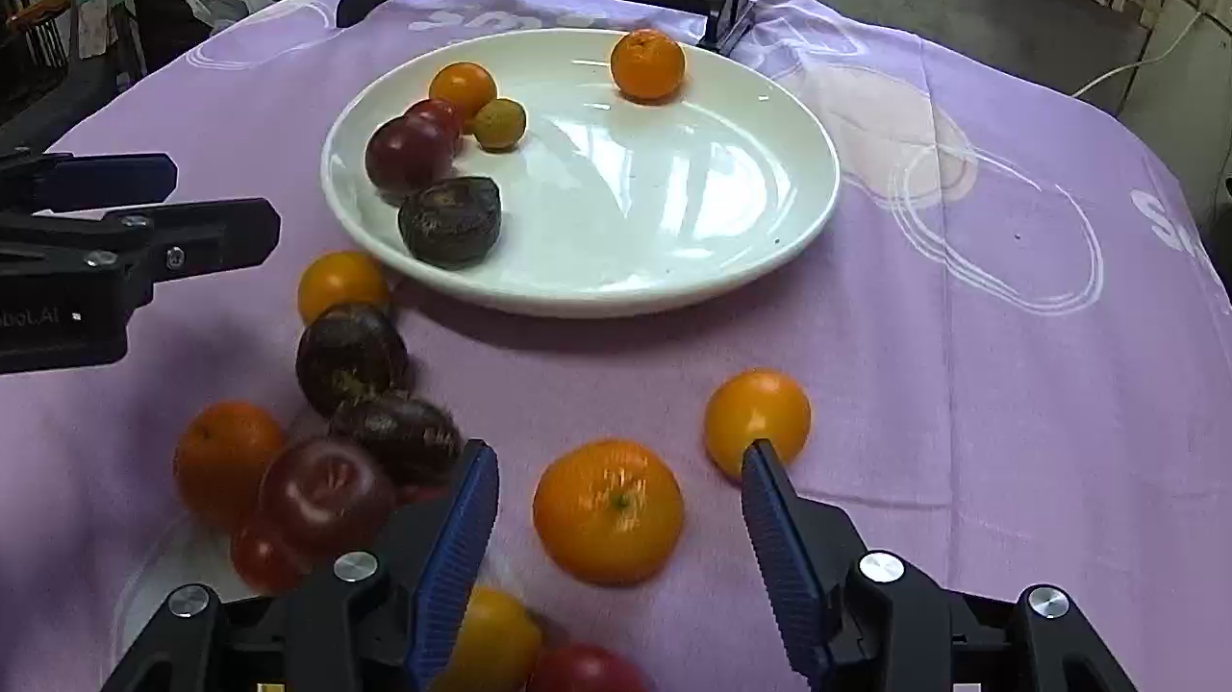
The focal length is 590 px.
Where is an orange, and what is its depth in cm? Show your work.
Pixel: (610, 501)
Opposite edges: (544, 545), (676, 482)
Size in the image = sqrt((676 - 544)^2 + (545 - 482)^2) = 146 px
Actual size: about 4.1 cm
Distance from the camera = focal length * actual size / size in the image = 590 * 4.1 / 146 = 16.6 cm
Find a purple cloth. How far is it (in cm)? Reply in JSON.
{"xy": [1016, 345], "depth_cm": 23.3}
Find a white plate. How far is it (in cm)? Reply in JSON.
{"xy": [631, 207], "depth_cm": 27.9}
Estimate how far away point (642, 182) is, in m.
0.294
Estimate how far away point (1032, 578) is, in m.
0.158
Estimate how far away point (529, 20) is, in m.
0.442
